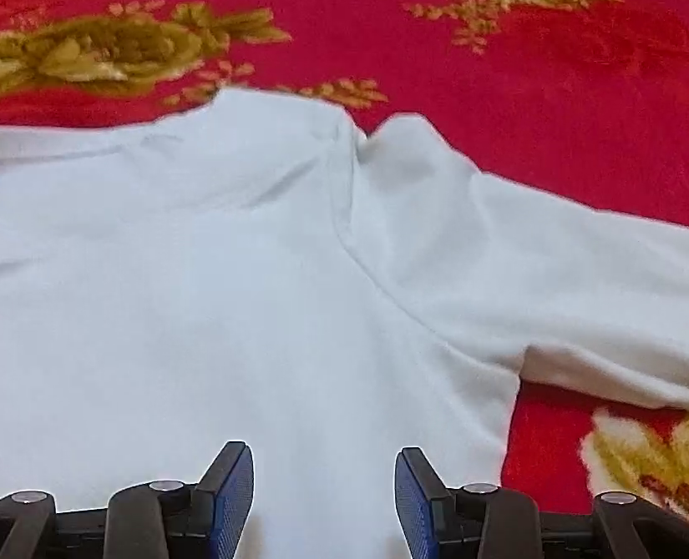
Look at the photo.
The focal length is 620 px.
**Farther one, the white long-sleeved shirt at (98, 288) or the red flowered bedspread at (540, 3)?**
The red flowered bedspread.

**Could you check which is nearer to the camera, pixel (412, 132) or pixel (421, 410)?**
Pixel (421, 410).

**Estimate the distance between the camera and pixel (572, 22).**
About 22.2 in.

**i need the depth for pixel (595, 10)**
About 23.7 in.

**distance from the white long-sleeved shirt at (98, 288) to the red flowered bedspread at (540, 3)?**
About 21.8 in.

**Say the depth of pixel (191, 309).**
About 9.6 in.

**the depth at pixel (78, 370)?**
About 8.7 in.

